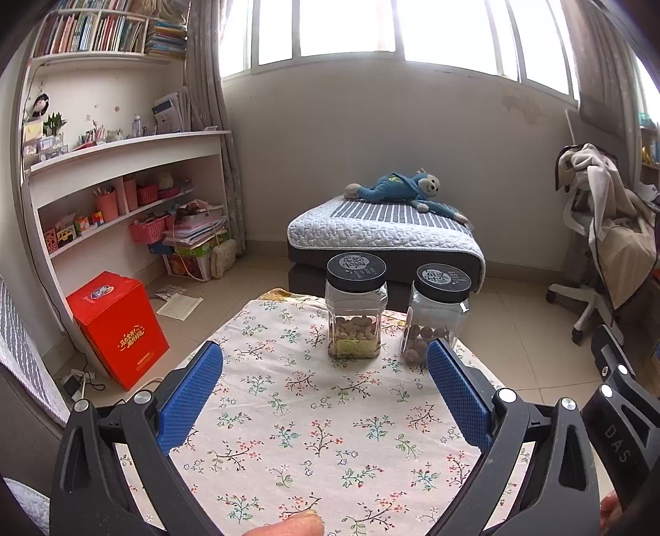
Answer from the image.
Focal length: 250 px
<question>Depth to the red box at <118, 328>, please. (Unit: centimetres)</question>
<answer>56.5 centimetres.</answer>
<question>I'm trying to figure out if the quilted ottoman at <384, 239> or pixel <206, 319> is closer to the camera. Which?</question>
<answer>The quilted ottoman at <384, 239>.</answer>
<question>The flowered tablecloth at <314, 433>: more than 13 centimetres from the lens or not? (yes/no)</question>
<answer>Yes.</answer>
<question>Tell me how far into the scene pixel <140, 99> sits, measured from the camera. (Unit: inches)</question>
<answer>33.1 inches.</answer>
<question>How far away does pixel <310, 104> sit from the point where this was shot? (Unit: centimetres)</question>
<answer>103.1 centimetres.</answer>
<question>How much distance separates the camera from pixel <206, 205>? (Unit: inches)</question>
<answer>44.7 inches.</answer>
